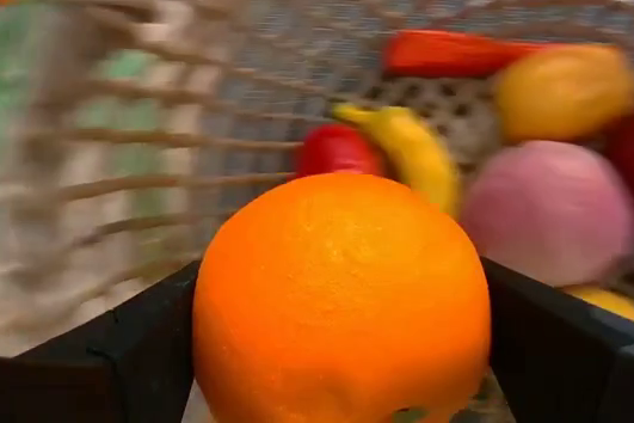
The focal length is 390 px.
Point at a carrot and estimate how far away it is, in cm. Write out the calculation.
Position in the image: (457, 51)
Endpoints: (472, 35), (472, 77)
Apparent size = 77 - 35 = 42 px
True size ≈ 2.6 cm
Distance from the camera = focal length * true size / apparent size = 390 * 2.6 / 42 = 24.1 cm
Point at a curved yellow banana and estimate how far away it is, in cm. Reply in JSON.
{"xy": [410, 148], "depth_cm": 23.3}
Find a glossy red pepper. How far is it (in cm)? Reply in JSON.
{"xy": [331, 148], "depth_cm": 23.9}
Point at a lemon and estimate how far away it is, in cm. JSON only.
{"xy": [566, 91], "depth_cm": 20.6}
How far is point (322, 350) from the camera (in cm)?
6.9
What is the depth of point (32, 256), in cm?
12.5
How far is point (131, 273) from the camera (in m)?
0.16
